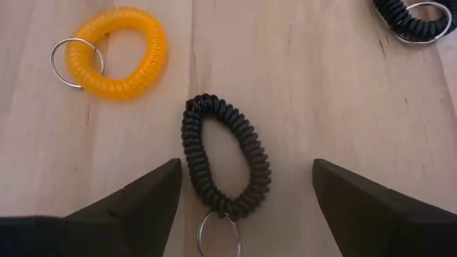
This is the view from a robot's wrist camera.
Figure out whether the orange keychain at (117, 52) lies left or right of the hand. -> Left.
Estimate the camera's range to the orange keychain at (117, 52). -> 12.1 cm.
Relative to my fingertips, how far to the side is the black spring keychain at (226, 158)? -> Left by 1.1 cm.
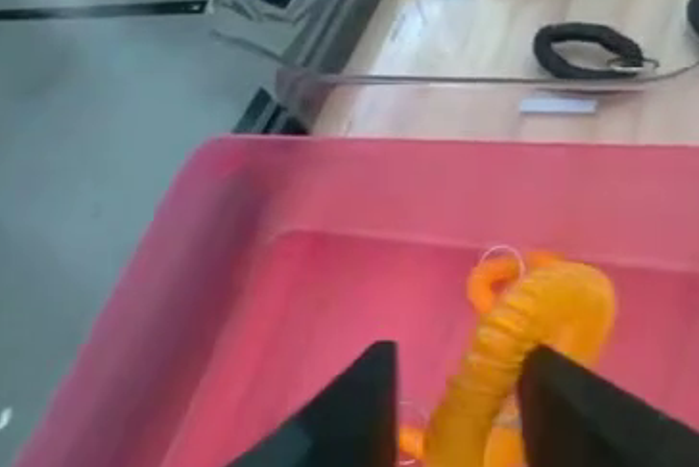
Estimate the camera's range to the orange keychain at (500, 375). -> 11.3 cm.
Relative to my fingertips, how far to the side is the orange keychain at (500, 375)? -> Right by 0.7 cm.
